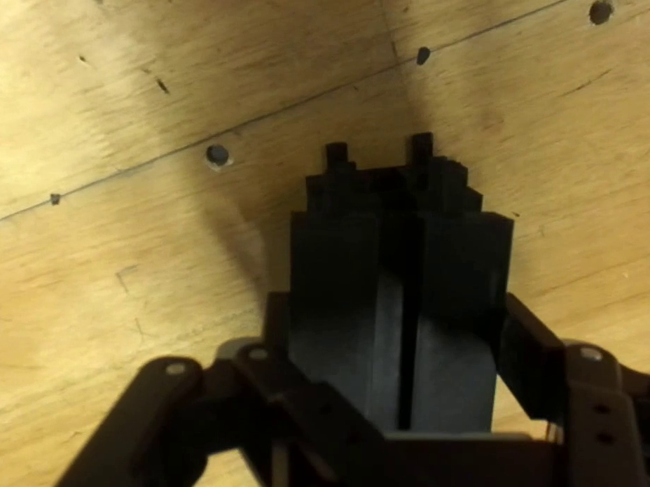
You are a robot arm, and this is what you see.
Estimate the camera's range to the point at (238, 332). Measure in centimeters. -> It's 24.0 cm away.
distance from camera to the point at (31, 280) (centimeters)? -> The camera is 21.9 cm from the point at (31, 280).
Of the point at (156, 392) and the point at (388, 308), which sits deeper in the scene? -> The point at (388, 308) is the farther one.
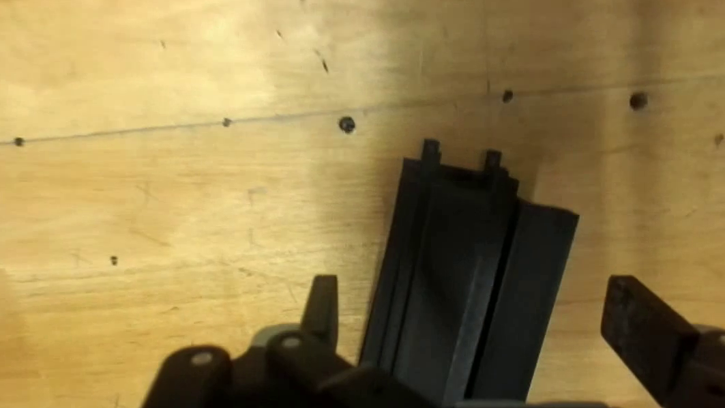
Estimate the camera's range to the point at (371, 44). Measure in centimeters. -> It's 27.7 cm away.
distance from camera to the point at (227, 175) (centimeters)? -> The camera is 29.8 cm from the point at (227, 175).
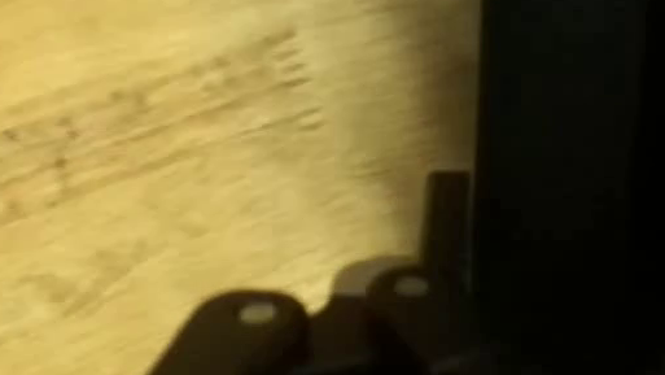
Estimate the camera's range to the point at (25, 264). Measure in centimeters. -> It's 22.1 cm away.
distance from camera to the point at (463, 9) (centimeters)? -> The camera is 18.5 cm from the point at (463, 9).
